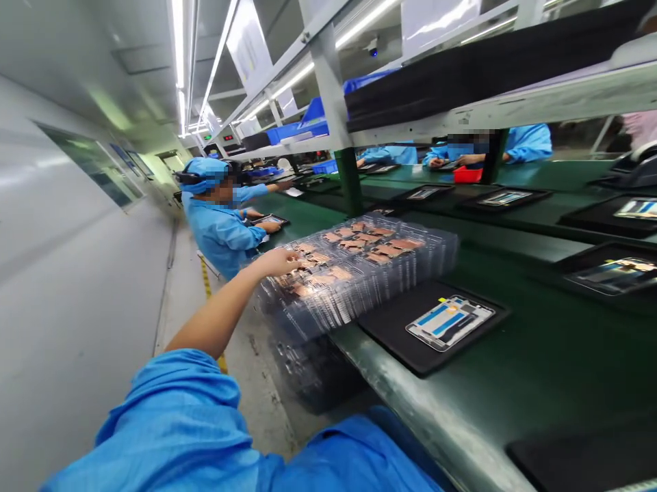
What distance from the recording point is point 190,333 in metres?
0.301

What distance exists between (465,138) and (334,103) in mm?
1071

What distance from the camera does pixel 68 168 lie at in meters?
1.566

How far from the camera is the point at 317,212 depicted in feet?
4.550

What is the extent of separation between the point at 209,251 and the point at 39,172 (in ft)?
5.041

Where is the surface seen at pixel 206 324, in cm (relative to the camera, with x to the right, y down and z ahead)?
(-19.2, 16.5, 31.4)

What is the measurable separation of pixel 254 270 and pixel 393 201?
0.948 metres

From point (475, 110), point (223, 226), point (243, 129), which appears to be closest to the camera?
point (475, 110)

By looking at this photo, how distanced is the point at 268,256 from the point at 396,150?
190.8 centimetres

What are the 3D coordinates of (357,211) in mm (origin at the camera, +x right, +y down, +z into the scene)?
(95, -160, 788)

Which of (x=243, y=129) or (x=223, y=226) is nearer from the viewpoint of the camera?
(x=223, y=226)

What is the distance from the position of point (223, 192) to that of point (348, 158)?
0.534 m

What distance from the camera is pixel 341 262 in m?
0.539

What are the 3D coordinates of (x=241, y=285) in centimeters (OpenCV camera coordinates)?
(-15.9, 9.5, 37.5)

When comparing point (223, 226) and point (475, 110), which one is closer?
point (475, 110)

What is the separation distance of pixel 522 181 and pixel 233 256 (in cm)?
164.0

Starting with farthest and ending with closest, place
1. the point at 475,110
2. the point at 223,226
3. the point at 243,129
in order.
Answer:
the point at 243,129 > the point at 223,226 > the point at 475,110

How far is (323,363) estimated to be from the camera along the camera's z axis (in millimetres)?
826

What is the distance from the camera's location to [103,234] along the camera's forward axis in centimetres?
153.0

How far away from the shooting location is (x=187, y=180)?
2.635ft

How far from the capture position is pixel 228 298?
1.143ft

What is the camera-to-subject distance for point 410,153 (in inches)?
78.45
